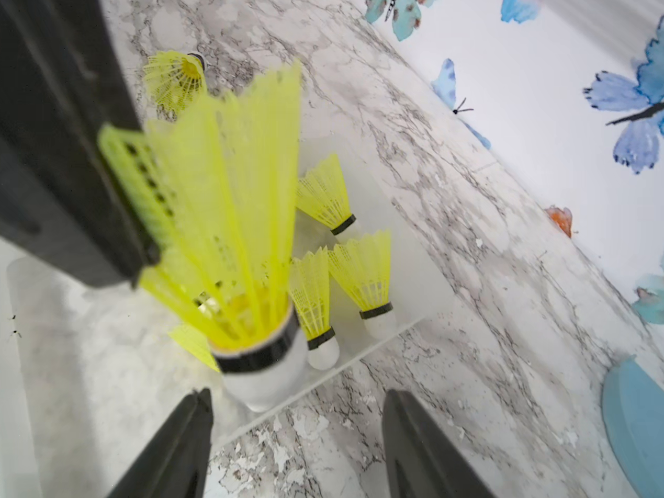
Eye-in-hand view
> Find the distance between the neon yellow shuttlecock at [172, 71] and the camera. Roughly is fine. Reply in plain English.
It's roughly 35 cm from the lens.
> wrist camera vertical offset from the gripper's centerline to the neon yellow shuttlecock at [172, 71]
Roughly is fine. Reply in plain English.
Go 5 cm up.
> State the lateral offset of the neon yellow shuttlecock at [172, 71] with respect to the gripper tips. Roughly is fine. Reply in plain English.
That's 12 cm to the left.
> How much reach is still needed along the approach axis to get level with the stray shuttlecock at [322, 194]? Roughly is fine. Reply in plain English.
The stray shuttlecock at [322, 194]: 22 cm.
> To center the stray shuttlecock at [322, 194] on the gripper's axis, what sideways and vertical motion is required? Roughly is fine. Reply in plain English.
Shift 3 cm to the right and 3 cm down.
